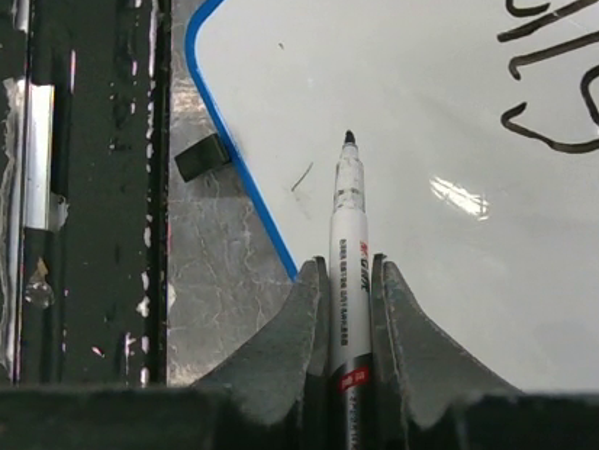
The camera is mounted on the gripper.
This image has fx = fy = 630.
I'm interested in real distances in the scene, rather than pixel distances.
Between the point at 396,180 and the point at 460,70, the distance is 4.7 centimeters.
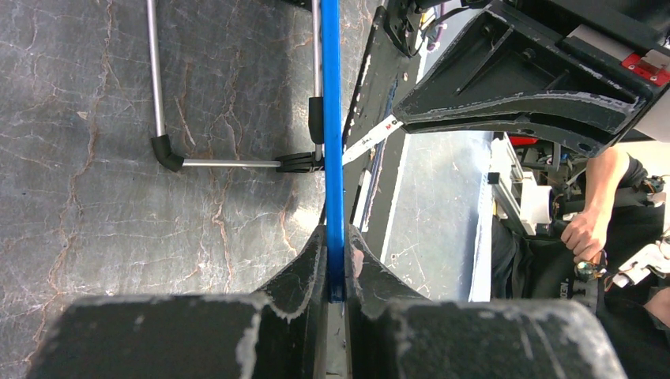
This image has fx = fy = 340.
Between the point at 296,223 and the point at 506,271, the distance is 94.5 centimeters.
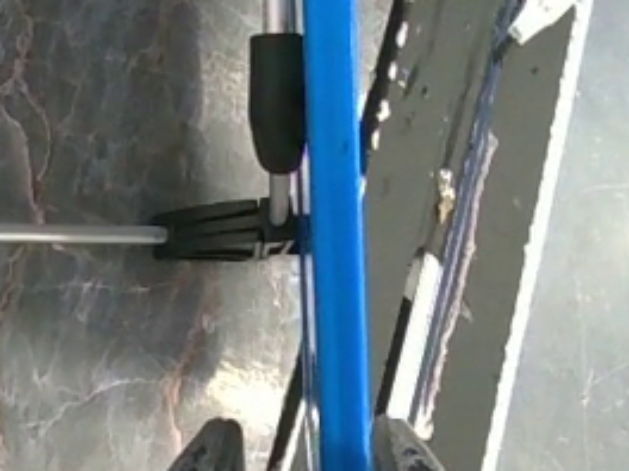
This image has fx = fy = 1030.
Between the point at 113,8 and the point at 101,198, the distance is 5.5 centimeters.
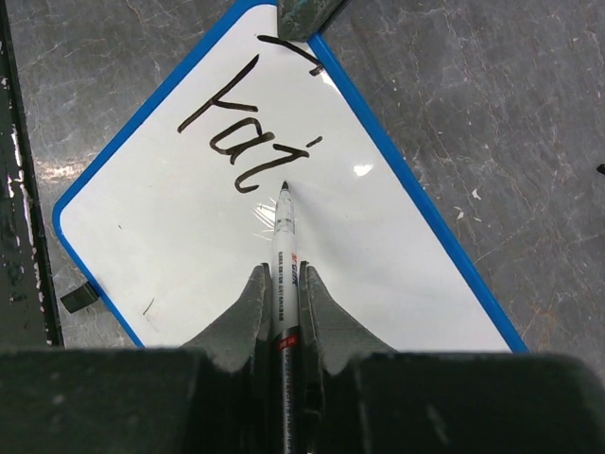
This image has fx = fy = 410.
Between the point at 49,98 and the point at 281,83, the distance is 20.7 centimeters.
